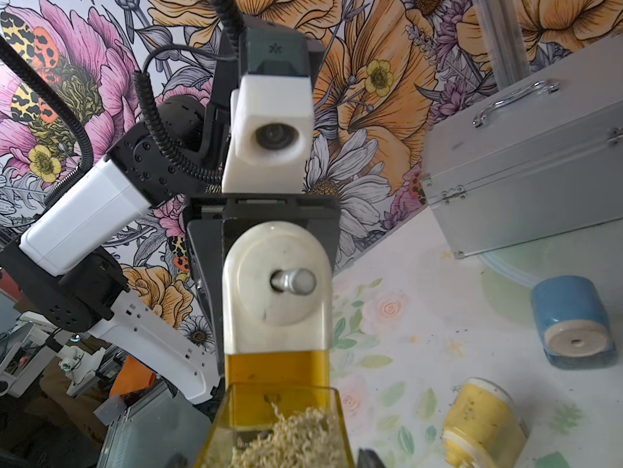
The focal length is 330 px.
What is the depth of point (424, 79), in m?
0.64
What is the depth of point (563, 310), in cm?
33.5
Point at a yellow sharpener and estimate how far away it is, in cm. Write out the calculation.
Position in the image: (483, 427)
Endpoints: (445, 449), (517, 413)
Size in pixels = √((517 − 445)² + (449 − 413)²) = 80 px
True size ≈ 7.7 cm
Distance = focal length × true size / size in pixels = 330 × 7.7 / 80 = 31.8 cm
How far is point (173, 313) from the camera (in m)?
0.82
